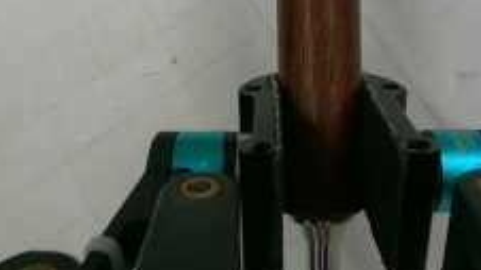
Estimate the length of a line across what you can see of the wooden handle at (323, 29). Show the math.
Physical size ≈ 1.6 cm
Edge pixels: (280, 31), (359, 29)
Size in pixels = √((359 - 280)² + (31 - 29)²) = 79 px
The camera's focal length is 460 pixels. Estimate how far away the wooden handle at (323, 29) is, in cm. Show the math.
Depth = focal length × physical size / size in pixels = 460 × 1.6 / 79 = 9.3 cm
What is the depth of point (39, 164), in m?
0.154
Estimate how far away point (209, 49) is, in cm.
14.7
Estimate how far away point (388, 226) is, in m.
0.078
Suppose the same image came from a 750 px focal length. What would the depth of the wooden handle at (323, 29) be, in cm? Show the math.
Depth = focal length × physical size / size in pixels = 750 × 1.6 / 79 = 15.2 cm
